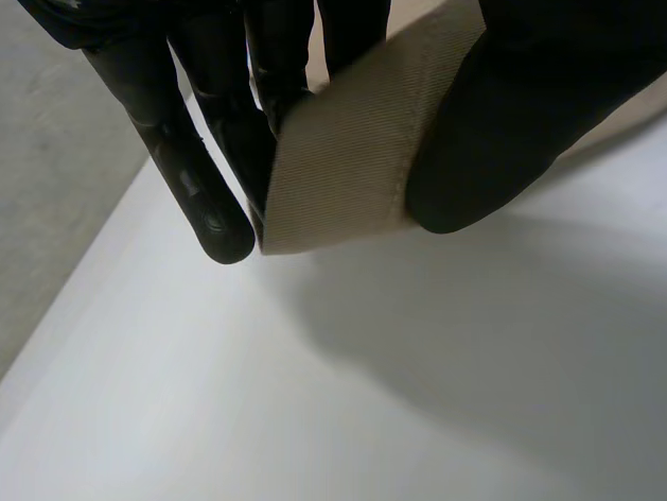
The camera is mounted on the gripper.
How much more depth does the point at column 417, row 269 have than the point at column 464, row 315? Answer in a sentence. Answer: It's 2.2 centimeters farther away.
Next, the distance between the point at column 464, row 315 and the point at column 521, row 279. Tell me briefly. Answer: About 2.0 centimeters apart.
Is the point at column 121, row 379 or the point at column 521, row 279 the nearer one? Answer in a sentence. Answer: The point at column 521, row 279 is in front.
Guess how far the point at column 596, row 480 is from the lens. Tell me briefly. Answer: Roughly 8.9 centimeters.
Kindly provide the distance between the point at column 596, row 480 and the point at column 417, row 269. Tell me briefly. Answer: Just about 8.1 centimeters.
